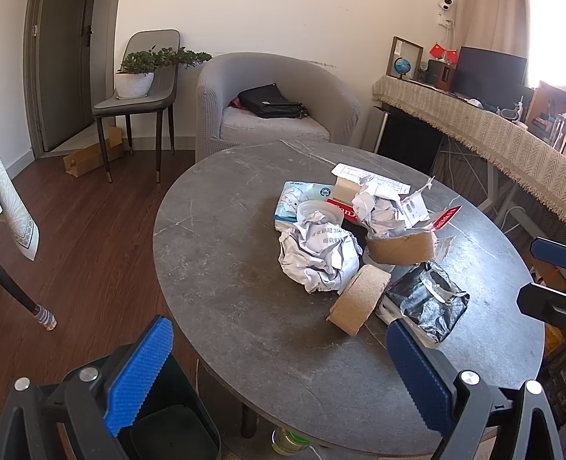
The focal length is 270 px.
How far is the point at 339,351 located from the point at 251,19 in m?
1.705

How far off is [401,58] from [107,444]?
6.438 feet

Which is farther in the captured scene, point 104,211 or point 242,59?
point 242,59

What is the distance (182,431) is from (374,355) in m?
0.543

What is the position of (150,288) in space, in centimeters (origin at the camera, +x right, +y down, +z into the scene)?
(-42.1, 18.1, 77.0)

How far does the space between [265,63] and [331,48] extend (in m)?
0.440

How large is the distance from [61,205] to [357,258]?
1460mm

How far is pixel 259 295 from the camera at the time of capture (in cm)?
18.0

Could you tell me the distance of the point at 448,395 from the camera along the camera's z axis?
0.061 meters

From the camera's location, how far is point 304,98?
130.3cm

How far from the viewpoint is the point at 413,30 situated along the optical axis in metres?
1.276

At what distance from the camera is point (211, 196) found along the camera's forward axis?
272 millimetres

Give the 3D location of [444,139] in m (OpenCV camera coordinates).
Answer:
(1.094, -0.626, 1.520)

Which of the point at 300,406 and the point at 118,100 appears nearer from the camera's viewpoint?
the point at 300,406

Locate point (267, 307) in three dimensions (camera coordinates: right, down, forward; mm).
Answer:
(-10, 51, 173)

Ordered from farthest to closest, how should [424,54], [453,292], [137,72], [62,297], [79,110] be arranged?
[79,110] → [424,54] → [137,72] → [62,297] → [453,292]

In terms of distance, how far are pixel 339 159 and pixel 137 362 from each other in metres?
0.406

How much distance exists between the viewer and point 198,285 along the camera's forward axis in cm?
17.8

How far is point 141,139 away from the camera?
1.560m

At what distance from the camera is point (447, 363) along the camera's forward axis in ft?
0.252

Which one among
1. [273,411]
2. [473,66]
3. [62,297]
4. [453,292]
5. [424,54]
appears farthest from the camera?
[424,54]

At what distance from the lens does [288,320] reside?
0.167m

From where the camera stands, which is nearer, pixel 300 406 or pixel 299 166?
pixel 300 406
